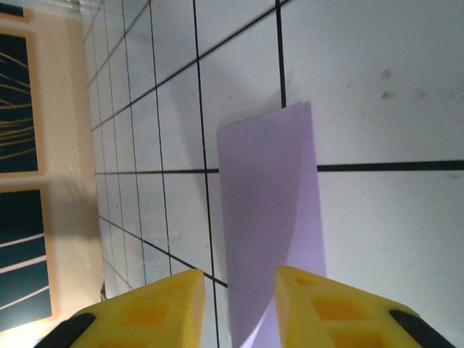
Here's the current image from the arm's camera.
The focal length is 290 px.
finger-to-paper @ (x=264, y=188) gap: 11.0 cm
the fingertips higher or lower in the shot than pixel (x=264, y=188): lower
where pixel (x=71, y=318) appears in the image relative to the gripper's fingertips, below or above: below
